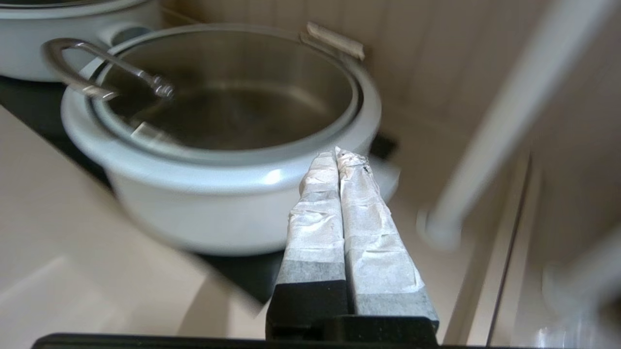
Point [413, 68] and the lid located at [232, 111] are 29.9 cm apart.
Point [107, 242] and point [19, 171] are 17.3 cm apart.
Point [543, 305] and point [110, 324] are 43.1 cm apart.
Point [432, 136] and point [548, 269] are 24.7 cm apart.
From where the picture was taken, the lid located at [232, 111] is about 48.6 cm away.
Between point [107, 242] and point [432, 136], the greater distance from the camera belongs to point [432, 136].
